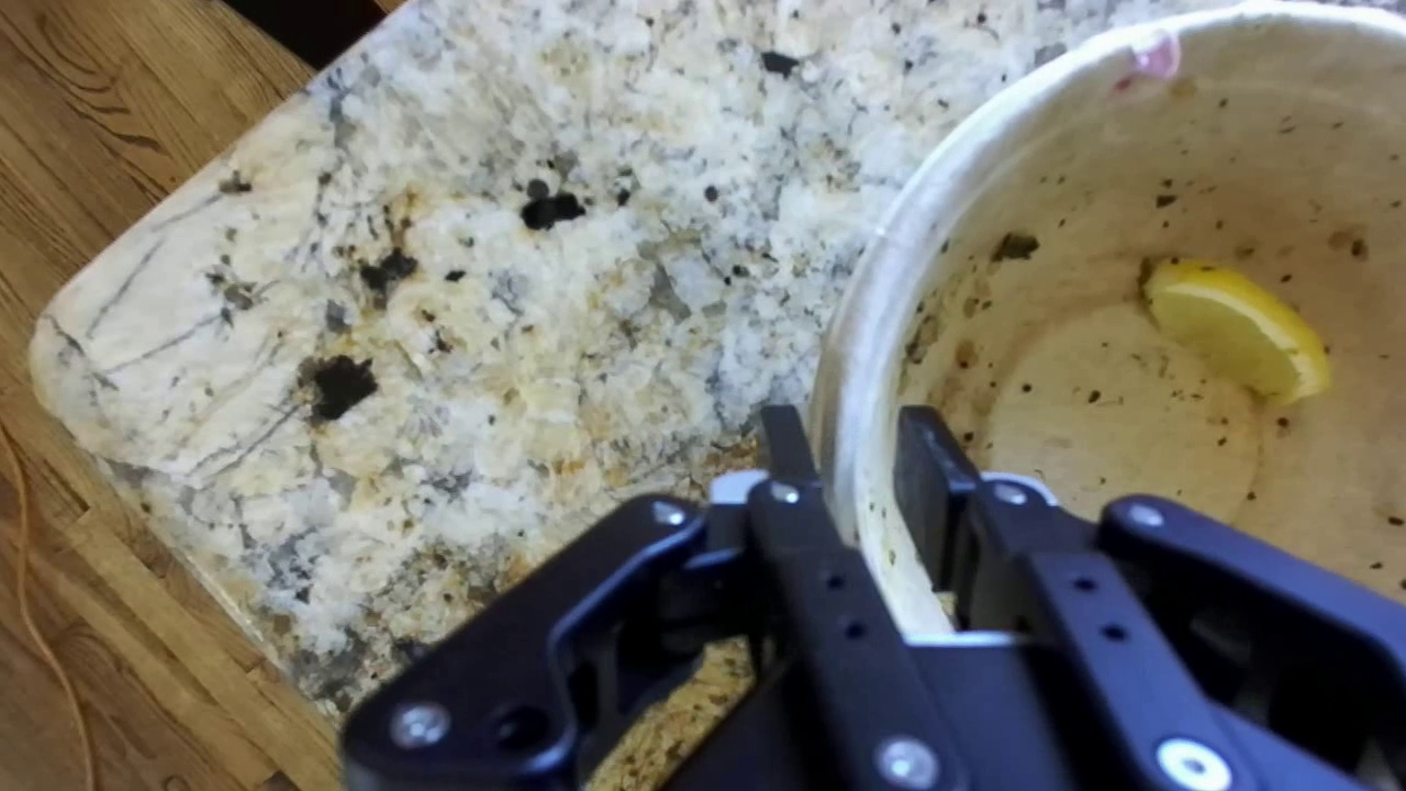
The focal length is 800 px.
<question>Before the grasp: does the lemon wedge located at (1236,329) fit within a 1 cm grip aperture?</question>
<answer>no</answer>
